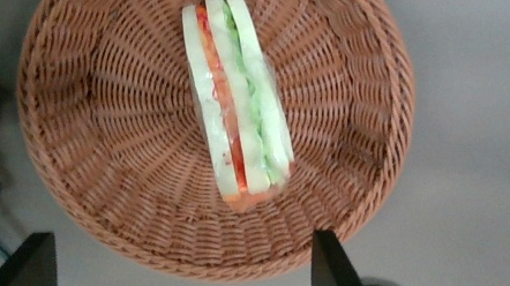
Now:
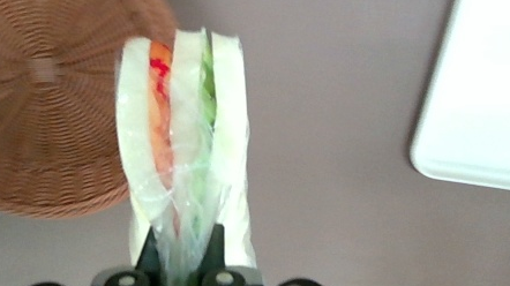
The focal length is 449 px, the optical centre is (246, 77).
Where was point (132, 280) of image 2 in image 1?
on the gripper
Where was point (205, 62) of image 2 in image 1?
moved
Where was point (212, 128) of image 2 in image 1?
moved
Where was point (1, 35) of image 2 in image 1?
[170, 57]
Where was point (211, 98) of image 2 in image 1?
moved
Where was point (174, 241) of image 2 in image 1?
moved
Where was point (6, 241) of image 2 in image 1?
out of view
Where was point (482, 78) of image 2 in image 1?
out of view
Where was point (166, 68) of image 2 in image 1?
moved
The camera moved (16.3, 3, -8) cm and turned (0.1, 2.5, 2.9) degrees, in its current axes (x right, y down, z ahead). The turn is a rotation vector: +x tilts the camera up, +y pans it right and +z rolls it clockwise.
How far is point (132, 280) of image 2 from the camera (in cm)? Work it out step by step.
Match in image 1: it moves with the camera, so can't triangulate
Depth by eye: about 11.5 cm
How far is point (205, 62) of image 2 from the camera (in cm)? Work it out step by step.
Match in image 1: it moved, so can't triangulate
Depth by eye: about 17.4 cm
